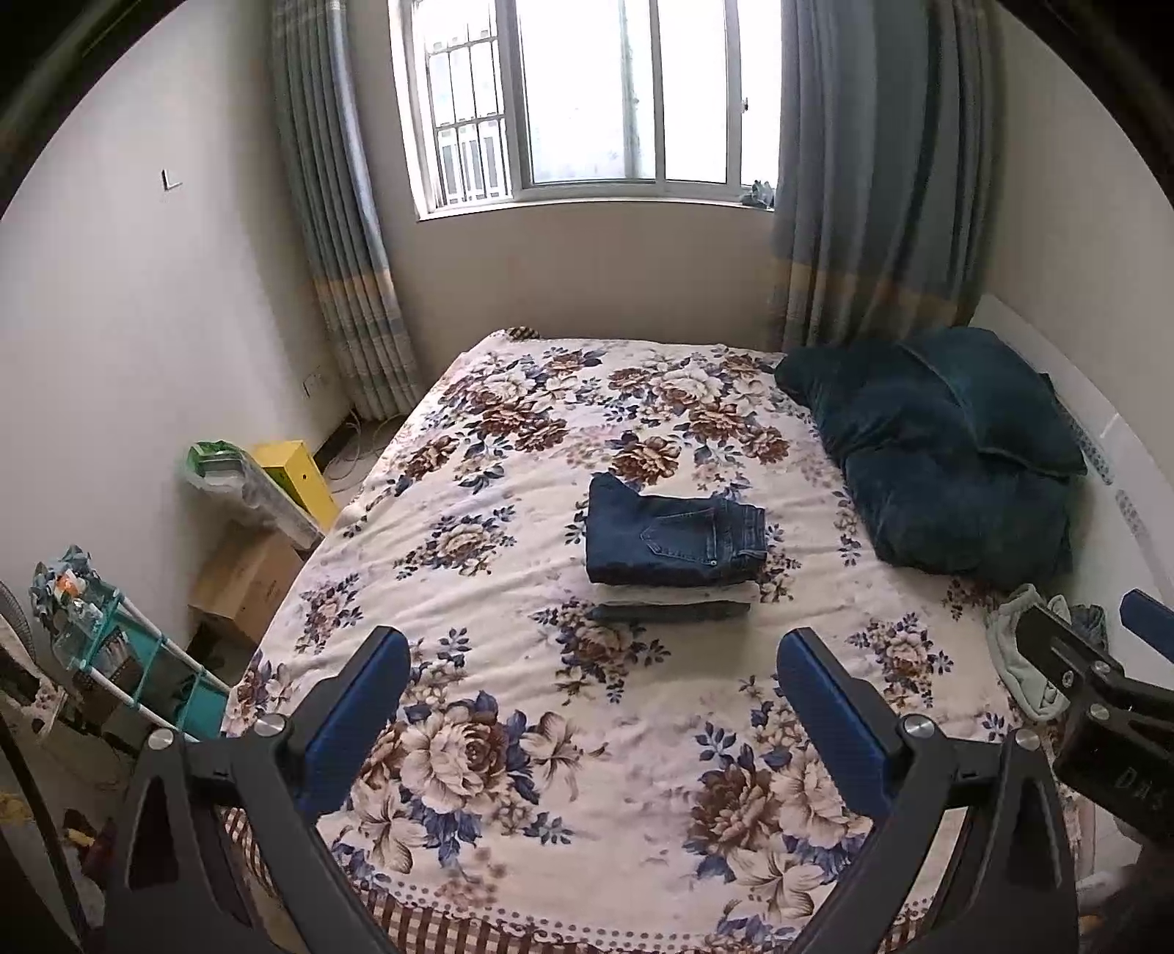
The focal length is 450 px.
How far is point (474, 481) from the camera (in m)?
1.02
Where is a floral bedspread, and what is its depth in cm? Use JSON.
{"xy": [569, 780], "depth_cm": 56.0}
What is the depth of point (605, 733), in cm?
61.4
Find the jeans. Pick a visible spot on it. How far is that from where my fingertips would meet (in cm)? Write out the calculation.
Where the fingertips would meet: at (594, 615), depth ≈ 13.1 cm
Jeans: at (646, 541), depth ≈ 71.2 cm
Forward = object depth - fingertip depth = 71.2 - 13.1 = 58.1 cm
Right of the fingertips ≈ 8.0 cm
Down from the fingertips ≈ 3.5 cm
Total distance = √(forward² + right² + down²) = √(58.1² + 8.0² + 3.5²) = 58.8 cm
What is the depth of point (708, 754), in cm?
58.2
